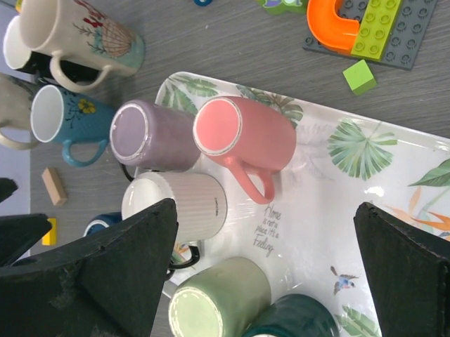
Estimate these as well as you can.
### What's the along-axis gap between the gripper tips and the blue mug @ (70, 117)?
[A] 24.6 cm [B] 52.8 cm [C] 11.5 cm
A

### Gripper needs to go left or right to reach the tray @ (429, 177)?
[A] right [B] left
A

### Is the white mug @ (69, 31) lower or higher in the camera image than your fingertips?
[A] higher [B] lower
A

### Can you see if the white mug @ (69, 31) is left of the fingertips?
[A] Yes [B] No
A

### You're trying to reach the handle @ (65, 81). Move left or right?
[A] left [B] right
A

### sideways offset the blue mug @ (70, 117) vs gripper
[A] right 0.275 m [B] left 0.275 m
B

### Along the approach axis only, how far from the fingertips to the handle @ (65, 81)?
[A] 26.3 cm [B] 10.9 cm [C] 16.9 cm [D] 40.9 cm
A

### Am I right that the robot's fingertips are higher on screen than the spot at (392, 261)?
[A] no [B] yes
B

